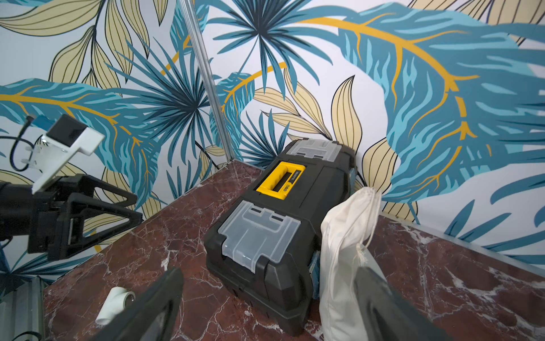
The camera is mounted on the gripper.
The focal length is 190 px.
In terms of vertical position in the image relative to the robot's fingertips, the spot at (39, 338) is further down.
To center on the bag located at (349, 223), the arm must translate right.
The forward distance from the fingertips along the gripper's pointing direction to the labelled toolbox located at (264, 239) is 17.0 centimeters.
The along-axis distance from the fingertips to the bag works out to 13.2 centimeters.
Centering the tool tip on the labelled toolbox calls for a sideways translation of 0.8 centimeters left.
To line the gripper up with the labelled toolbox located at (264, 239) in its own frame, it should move 0.8 centimeters left and 15.2 centimeters down.
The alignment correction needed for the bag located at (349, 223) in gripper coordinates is 10.5 centimeters right and 8.4 centimeters down.
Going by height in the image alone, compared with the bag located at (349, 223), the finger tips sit lower.
